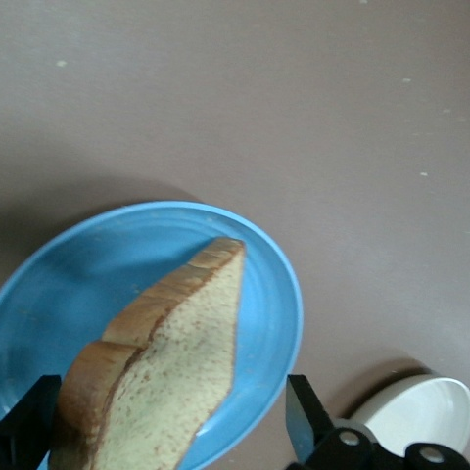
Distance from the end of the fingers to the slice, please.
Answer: 0.6 inches
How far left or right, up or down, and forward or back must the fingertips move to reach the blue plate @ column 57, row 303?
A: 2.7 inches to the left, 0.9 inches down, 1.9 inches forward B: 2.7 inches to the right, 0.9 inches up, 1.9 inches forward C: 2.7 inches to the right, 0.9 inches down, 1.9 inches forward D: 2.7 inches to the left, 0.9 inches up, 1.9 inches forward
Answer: D
